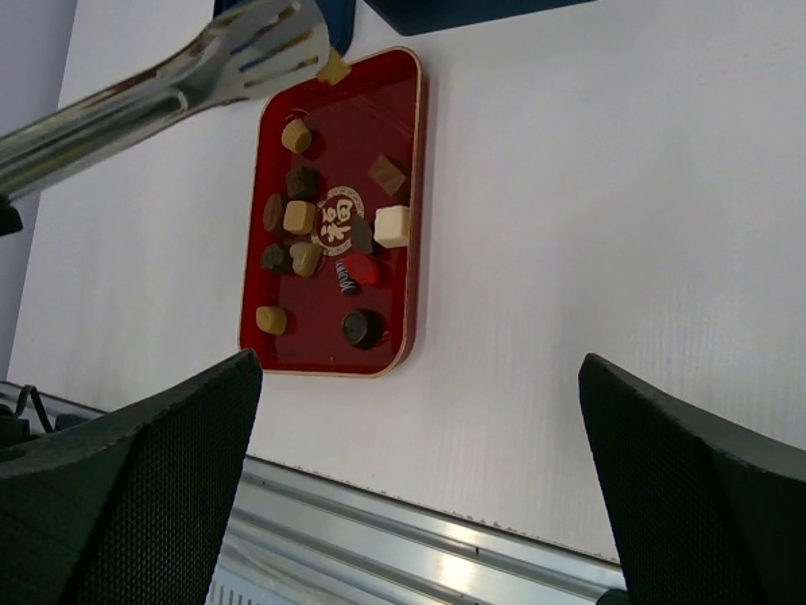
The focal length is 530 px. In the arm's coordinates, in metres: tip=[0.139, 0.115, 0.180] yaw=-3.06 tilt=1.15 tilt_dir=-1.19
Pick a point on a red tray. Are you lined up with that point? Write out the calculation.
Red tray: at (364, 117)
Spot straight below the gripper: (596, 384)
Error right in the picture ≈ -0.167 m
Error up in the picture ≈ 0.209 m
Picture right, in the arm's axes = (cos(yaw), sin(yaw)) = (cos(-3.06), sin(-3.06)) = (-0.997, -0.082)
Picture up, in the arm's axes = (-sin(yaw), cos(yaw)) = (0.082, -0.997)
Move = error right × picture right + error up × picture up = -0.167 × (-0.997, -0.082) + 0.209 × (0.082, -0.997) = (0.184, -0.195) m
New position = tip + move = (0.139, 0.115) + (0.184, -0.195) = (0.323, -0.080) m
Length of the move = √(0.184² + (-0.195)²) = 0.268 m
Lined up (within 0.02 m)? 0.268 ≥ 0.02, so no
